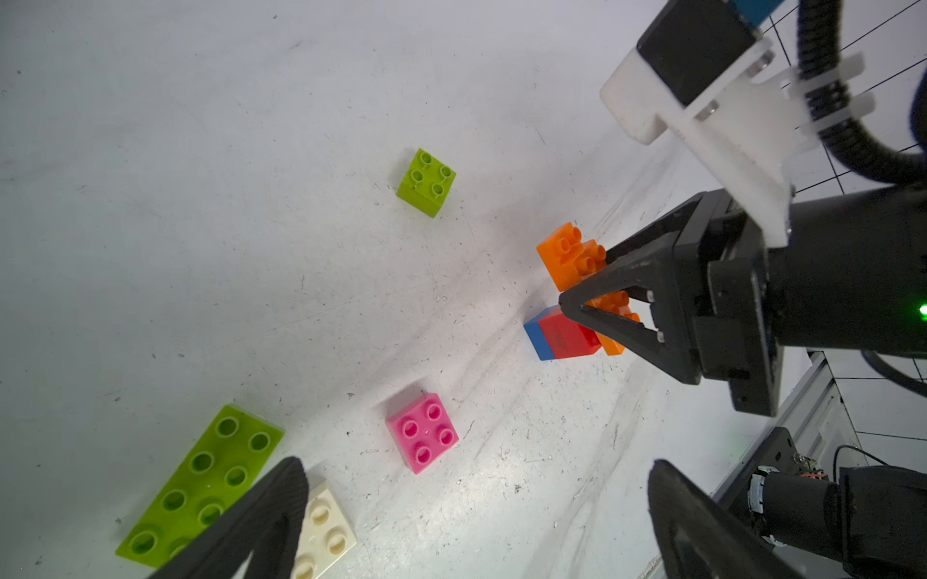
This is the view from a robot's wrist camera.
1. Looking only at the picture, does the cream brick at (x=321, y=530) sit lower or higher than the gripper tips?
Lower.
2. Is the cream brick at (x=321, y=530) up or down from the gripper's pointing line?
Down.
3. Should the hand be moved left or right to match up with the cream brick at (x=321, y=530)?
Left.
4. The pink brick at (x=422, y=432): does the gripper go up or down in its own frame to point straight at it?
Down.
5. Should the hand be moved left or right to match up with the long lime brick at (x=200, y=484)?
Left.
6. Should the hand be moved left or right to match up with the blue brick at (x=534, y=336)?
Right.
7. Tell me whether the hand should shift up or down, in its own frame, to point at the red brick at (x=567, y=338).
Down.
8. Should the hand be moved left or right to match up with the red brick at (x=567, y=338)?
Right.
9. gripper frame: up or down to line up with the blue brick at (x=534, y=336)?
Down.
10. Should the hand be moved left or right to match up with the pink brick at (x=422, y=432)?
Left.
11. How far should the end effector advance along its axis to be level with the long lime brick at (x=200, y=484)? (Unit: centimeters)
3.4 cm.
